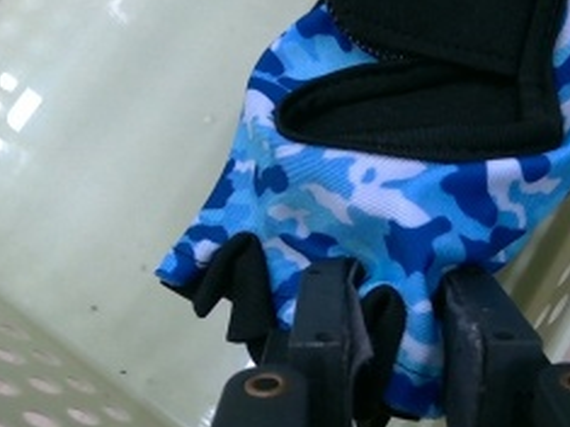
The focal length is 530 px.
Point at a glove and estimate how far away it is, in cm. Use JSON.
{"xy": [425, 122], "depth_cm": 9.1}
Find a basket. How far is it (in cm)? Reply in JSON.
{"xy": [40, 86], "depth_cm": 21.2}
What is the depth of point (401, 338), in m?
0.095
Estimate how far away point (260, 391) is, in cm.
6.9
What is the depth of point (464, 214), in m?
0.088
